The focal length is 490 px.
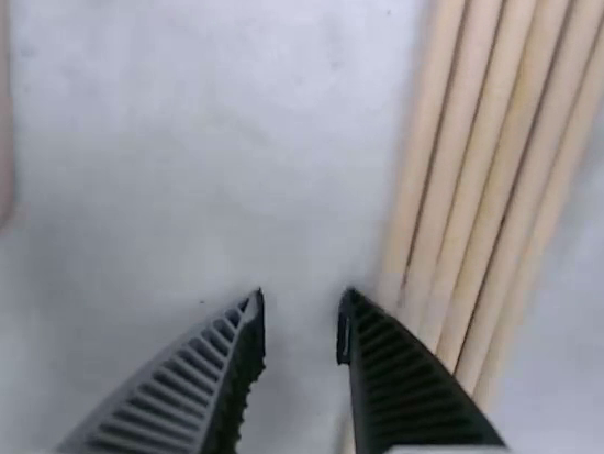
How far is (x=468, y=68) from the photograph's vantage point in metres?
0.107

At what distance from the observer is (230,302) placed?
133mm

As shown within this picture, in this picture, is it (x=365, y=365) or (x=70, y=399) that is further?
(x=70, y=399)

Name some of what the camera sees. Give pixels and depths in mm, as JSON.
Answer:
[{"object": "loose chopsticks", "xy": [492, 176], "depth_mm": 116}]

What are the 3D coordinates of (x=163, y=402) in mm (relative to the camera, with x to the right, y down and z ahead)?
(-26, 32, 92)

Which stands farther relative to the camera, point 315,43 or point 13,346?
point 13,346

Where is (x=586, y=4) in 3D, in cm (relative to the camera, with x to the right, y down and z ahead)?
(5.8, -4.5, 10.1)

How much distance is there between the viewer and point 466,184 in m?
0.116

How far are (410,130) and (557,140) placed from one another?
3.2 centimetres

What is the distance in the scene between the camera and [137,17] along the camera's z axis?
0.109 metres

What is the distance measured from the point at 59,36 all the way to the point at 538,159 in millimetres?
112

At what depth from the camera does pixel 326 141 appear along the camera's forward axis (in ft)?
0.382

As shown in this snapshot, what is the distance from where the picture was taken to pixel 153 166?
12.1cm

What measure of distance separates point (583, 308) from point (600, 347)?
0.043 ft

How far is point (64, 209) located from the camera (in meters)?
0.126

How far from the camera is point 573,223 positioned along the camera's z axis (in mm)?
120

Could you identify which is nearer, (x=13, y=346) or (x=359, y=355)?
(x=359, y=355)
